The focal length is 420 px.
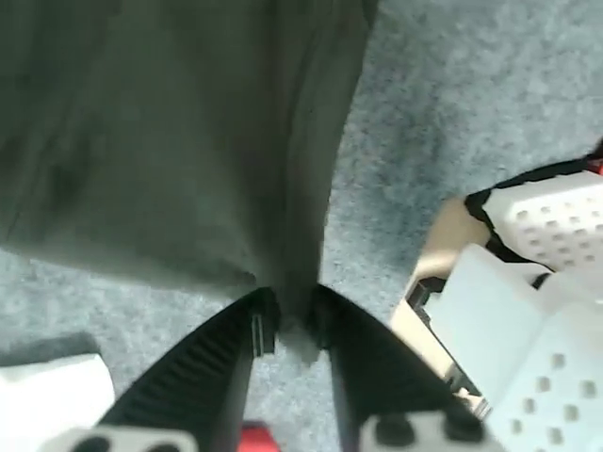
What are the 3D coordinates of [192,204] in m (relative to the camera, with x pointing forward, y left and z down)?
(0.150, 0.038, -0.008)

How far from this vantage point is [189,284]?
16.3 cm

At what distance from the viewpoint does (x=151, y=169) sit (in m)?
0.143

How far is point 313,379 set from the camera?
0.697ft

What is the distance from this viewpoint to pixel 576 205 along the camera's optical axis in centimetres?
18.0

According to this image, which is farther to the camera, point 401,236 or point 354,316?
point 401,236

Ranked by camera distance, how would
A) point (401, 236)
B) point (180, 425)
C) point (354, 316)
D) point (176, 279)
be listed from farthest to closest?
point (401, 236) > point (176, 279) > point (354, 316) > point (180, 425)

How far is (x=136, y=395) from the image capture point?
85 mm

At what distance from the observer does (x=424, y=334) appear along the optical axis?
21.7 cm

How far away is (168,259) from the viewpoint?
15.6 cm

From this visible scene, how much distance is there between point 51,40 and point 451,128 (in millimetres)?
144

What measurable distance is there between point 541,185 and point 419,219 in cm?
5.3

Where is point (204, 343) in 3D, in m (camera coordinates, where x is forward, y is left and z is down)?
(0.104, 0.023, 0.029)

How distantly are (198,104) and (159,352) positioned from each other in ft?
0.363

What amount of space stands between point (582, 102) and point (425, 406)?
0.523 ft

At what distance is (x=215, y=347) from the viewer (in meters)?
0.103

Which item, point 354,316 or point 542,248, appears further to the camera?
point 542,248

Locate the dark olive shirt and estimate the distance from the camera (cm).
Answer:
(188,141), 14.1 cm
